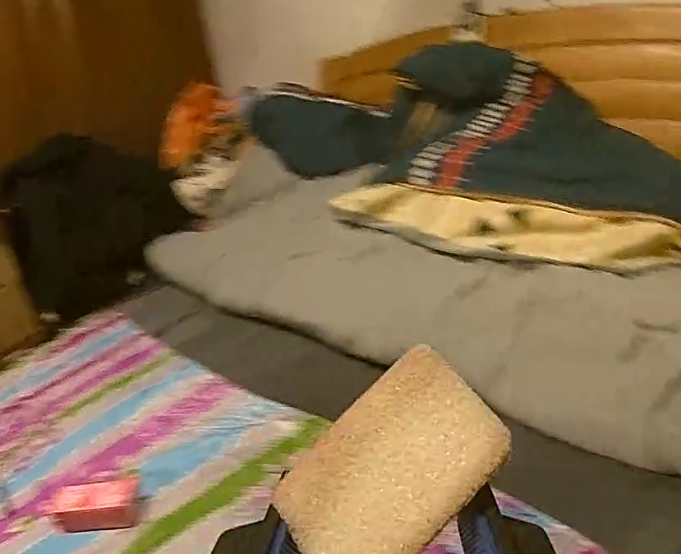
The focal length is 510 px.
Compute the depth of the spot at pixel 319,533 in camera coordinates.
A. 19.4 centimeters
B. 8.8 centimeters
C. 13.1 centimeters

B.

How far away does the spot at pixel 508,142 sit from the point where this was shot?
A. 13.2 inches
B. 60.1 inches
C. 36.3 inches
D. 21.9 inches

C.

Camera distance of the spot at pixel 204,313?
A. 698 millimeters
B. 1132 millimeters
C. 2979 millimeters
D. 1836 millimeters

B.

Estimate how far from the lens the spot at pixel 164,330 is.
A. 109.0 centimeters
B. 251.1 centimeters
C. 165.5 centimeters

A.

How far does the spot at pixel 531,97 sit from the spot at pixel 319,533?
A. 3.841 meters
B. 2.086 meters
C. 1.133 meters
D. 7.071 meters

C.

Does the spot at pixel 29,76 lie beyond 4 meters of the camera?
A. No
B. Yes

A.

